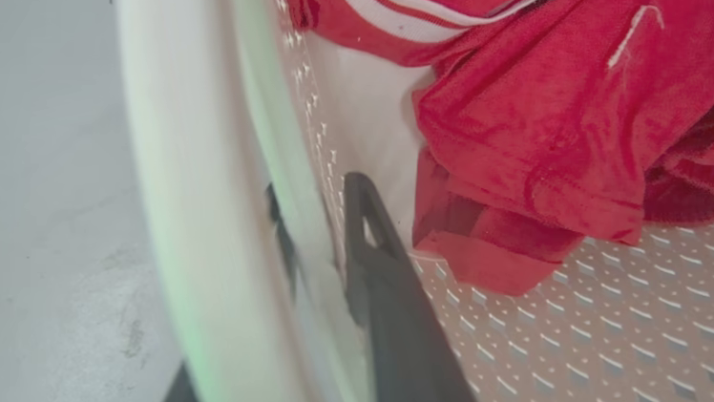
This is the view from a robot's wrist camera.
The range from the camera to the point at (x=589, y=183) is 20.6 centimeters.
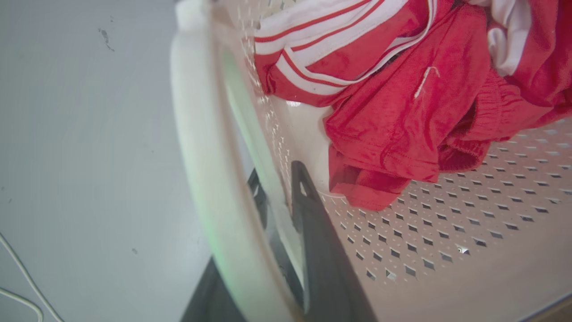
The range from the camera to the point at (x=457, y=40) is 22.0 centimeters.
